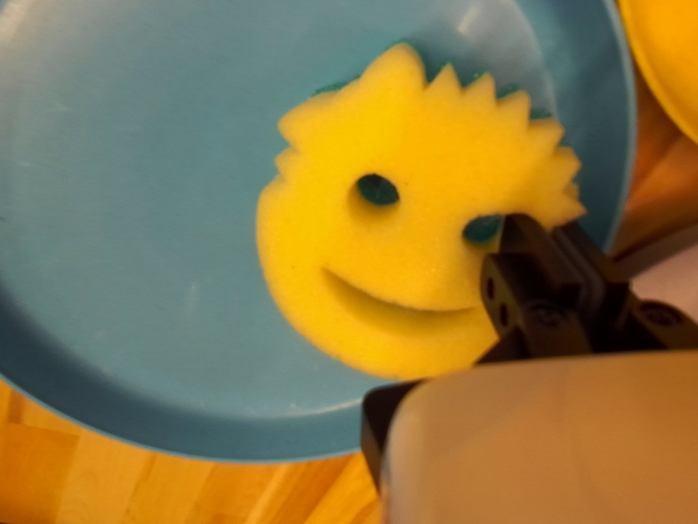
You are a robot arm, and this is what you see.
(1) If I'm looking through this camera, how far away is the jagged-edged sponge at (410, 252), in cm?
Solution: About 16.0cm
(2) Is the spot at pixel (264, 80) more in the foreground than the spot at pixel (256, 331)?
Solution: Yes
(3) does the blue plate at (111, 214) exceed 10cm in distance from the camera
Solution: Yes
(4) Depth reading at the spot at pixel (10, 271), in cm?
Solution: About 19.9cm
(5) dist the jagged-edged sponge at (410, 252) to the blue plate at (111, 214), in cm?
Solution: About 11.4cm
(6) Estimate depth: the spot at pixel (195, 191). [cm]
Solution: About 19.0cm
